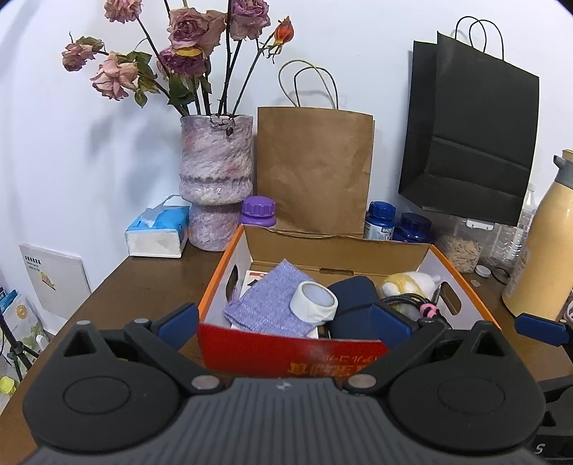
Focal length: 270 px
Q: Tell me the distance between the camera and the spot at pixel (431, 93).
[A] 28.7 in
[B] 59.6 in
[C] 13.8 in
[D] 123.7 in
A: [C]
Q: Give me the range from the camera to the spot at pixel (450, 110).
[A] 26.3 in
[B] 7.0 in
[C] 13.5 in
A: [C]
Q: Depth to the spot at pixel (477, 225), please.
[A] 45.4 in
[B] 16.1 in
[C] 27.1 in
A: [B]
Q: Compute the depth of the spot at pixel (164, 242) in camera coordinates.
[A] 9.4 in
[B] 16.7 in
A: [B]
